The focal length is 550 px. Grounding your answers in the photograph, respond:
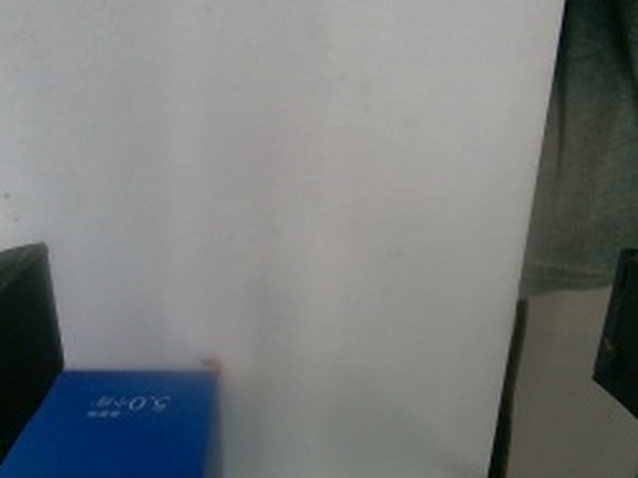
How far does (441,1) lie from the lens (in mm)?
227

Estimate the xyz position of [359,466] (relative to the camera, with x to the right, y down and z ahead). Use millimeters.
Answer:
(21, 120, 291)

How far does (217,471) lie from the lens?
10.02 inches

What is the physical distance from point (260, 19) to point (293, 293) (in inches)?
4.73

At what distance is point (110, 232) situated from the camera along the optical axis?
0.240 metres

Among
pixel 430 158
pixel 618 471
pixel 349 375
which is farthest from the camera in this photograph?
pixel 618 471

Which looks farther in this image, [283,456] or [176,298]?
[283,456]

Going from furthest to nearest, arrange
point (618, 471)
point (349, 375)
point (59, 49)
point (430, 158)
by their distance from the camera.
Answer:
point (618, 471) > point (349, 375) > point (430, 158) > point (59, 49)

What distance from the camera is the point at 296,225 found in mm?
248

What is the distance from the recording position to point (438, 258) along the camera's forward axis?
260 millimetres

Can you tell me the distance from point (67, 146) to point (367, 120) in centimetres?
12.8

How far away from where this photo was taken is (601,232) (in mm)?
384

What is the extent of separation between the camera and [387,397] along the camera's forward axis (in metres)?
0.280

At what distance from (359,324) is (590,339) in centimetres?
92.5

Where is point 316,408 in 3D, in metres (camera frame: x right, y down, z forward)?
(-0.002, 0.085, 0.278)

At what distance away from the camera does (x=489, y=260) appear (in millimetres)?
263

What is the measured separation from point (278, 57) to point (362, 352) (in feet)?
0.466

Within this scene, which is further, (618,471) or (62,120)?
(618,471)

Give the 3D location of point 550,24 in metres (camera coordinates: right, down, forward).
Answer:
(0.094, -0.088, 0.234)

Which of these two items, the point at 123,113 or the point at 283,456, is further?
the point at 283,456

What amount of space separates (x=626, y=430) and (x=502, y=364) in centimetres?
102.9

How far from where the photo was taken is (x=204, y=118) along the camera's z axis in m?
0.230

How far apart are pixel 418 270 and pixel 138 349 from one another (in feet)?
0.451
